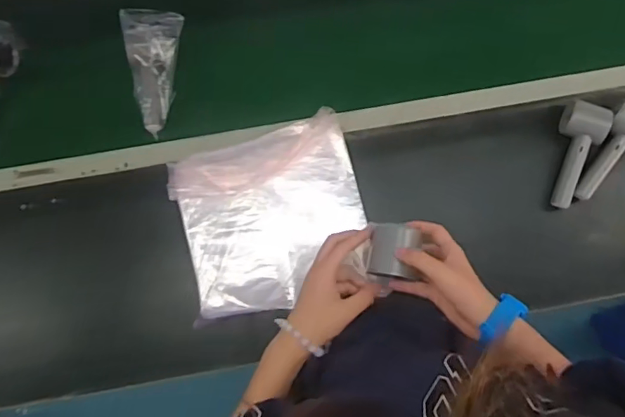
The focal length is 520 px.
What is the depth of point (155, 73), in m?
0.755
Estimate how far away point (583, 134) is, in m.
0.744
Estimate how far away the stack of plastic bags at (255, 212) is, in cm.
75.3
